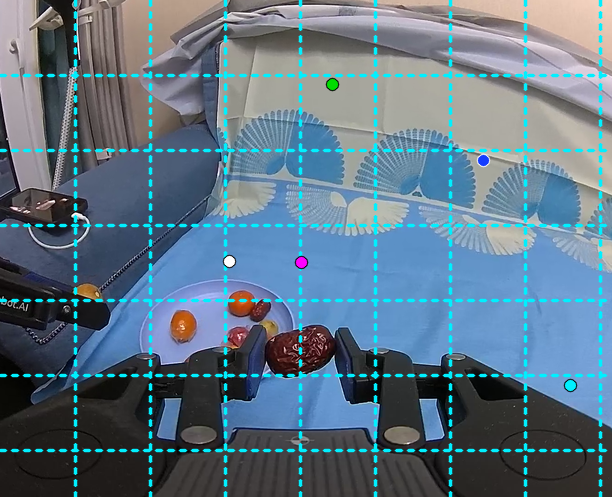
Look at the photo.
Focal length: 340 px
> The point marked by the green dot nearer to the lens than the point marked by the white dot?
No.
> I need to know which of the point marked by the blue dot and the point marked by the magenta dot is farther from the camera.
point marked by the blue dot
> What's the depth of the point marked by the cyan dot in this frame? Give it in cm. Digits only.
32.6
